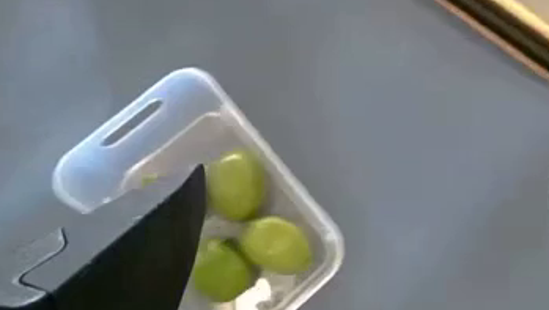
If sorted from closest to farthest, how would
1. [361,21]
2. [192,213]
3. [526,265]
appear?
[192,213]
[526,265]
[361,21]

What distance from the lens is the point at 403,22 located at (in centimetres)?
47.0

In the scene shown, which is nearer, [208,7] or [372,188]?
[372,188]

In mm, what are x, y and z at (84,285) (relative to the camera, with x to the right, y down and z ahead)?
(-24, 16, 71)

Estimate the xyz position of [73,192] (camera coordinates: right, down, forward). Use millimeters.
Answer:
(-150, 27, 415)

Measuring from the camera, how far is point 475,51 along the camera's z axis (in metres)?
0.45

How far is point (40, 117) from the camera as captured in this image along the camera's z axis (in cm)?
51.2

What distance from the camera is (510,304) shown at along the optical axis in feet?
1.34

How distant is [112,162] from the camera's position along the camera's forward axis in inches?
17.52

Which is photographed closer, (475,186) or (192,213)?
(192,213)

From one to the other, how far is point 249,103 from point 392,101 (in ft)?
0.43

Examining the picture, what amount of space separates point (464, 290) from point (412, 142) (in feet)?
0.43

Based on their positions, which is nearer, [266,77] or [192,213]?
[192,213]

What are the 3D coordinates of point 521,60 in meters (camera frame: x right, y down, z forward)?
(0.228, -0.086, 0.444)

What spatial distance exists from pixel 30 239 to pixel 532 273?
16.95 inches

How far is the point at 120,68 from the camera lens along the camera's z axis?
51.0cm

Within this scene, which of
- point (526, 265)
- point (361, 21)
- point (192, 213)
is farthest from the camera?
point (361, 21)

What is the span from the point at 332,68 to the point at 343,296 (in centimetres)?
20.1

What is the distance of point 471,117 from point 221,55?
9.45 inches

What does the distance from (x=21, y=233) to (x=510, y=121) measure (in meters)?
0.44

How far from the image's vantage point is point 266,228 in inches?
16.10

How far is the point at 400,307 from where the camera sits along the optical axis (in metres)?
0.42

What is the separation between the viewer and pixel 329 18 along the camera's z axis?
19.05 inches
